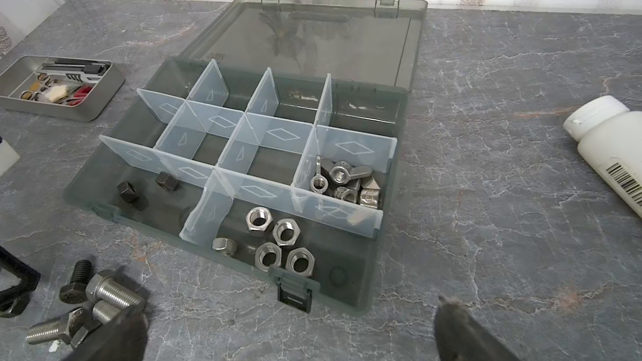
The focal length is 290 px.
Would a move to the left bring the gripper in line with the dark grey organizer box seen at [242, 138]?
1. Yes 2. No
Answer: 1
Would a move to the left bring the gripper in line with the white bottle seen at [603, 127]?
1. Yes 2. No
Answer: 2
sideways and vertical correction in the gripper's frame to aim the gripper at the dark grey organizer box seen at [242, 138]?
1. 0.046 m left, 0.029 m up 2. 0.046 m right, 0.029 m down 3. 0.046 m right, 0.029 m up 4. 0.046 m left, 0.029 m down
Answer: 4
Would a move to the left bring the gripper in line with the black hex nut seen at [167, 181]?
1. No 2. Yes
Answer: 2
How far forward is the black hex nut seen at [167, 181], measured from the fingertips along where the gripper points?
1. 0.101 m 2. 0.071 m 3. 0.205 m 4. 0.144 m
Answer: 3
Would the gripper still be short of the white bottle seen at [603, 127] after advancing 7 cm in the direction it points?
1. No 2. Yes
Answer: 2
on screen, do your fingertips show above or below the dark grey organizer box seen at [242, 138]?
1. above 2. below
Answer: 2
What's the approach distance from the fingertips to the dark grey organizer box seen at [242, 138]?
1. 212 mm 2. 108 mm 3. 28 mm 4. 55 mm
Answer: 1
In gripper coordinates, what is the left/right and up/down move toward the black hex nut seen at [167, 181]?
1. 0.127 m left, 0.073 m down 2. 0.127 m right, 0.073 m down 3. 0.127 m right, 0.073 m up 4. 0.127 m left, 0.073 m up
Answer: 1
